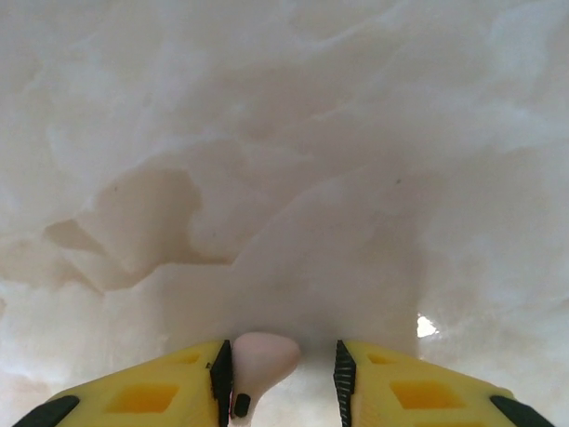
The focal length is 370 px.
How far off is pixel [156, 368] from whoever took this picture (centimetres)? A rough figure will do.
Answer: 7
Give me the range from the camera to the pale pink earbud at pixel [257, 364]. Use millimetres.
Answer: 89
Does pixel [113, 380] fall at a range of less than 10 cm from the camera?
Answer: yes
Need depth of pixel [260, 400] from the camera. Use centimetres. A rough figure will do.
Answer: 10
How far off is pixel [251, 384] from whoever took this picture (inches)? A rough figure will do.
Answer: 4
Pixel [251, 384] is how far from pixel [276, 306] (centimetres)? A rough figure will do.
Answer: 2
